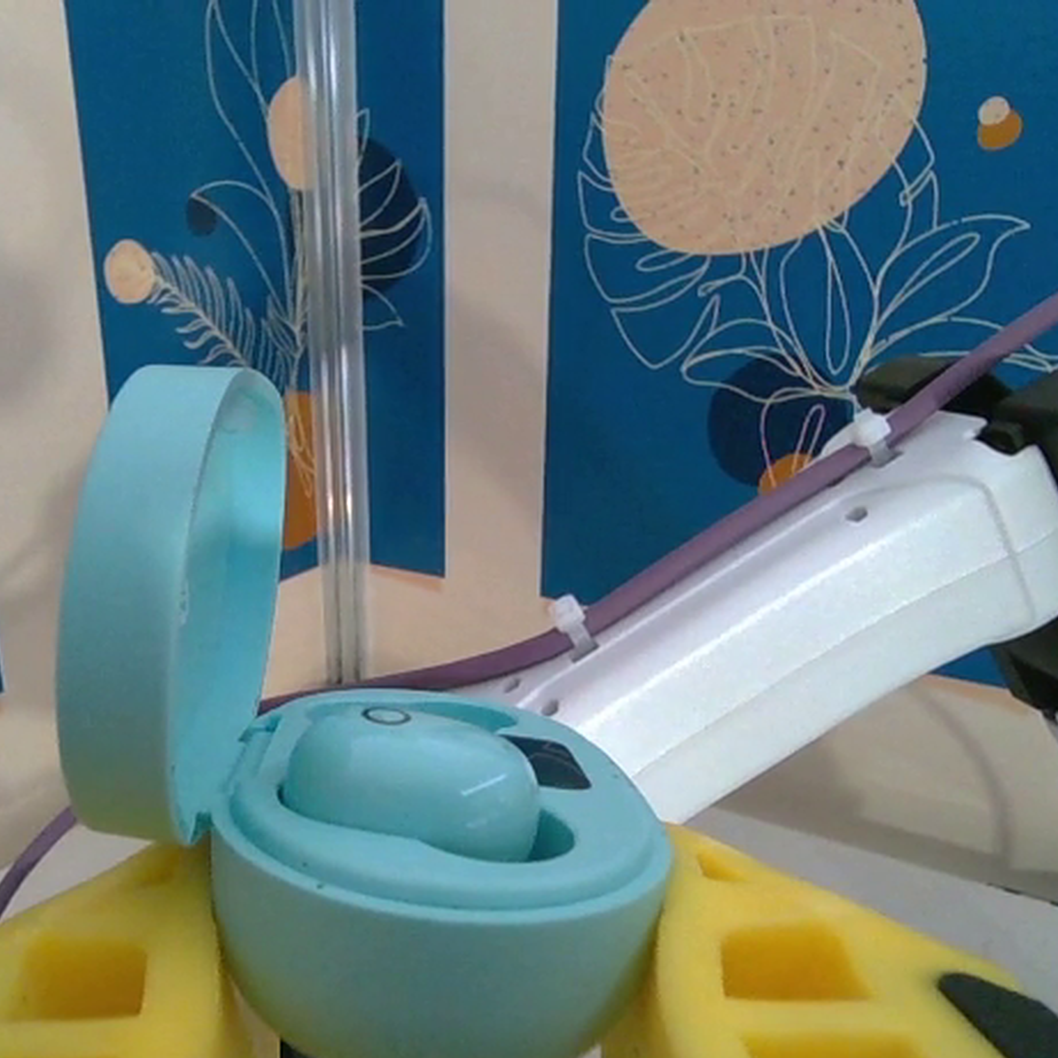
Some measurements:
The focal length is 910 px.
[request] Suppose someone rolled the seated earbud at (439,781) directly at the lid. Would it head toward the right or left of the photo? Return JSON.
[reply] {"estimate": "left"}
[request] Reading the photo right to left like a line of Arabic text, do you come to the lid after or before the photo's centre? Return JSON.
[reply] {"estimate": "after"}
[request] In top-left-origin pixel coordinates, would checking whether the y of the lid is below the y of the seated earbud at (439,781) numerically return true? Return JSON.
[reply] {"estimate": "yes"}
